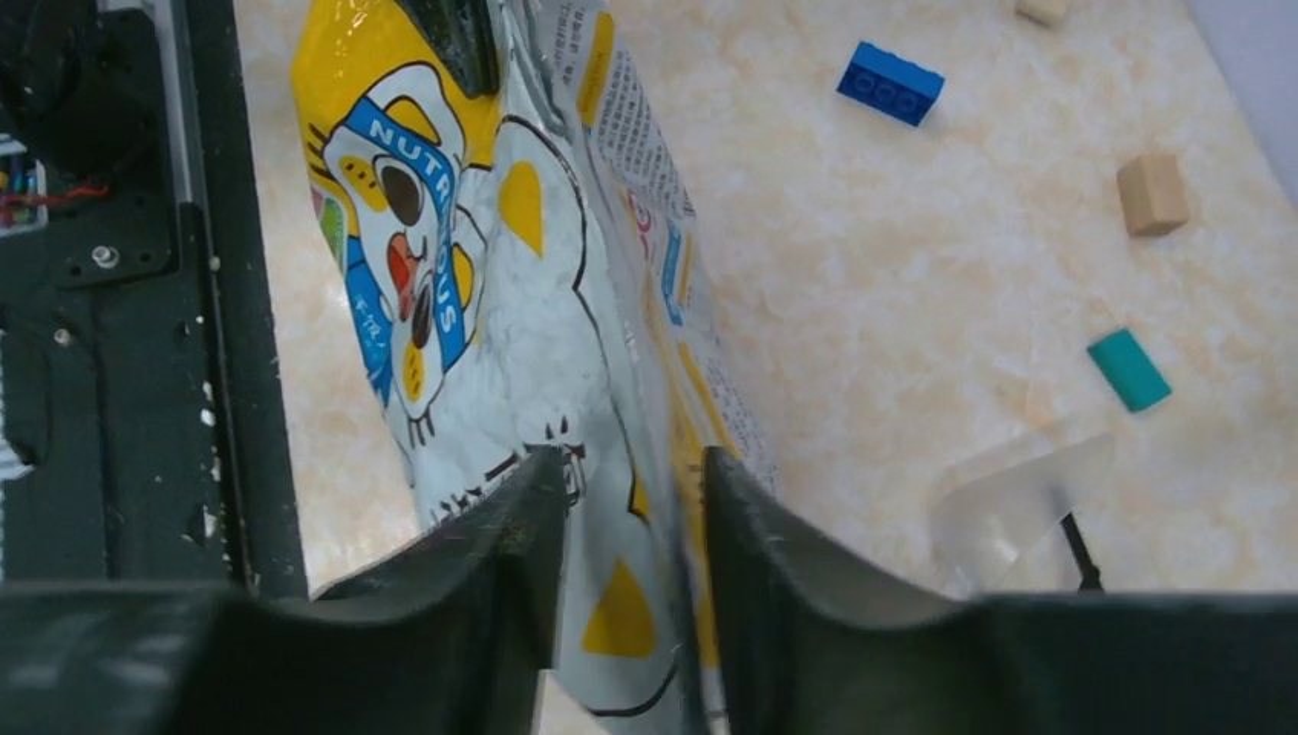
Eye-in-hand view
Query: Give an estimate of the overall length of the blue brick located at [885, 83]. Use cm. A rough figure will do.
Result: 6 cm
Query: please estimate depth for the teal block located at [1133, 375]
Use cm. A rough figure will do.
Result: 42 cm
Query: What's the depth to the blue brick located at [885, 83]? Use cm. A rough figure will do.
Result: 45 cm
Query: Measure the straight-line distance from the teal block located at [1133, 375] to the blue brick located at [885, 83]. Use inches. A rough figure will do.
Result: 10 in
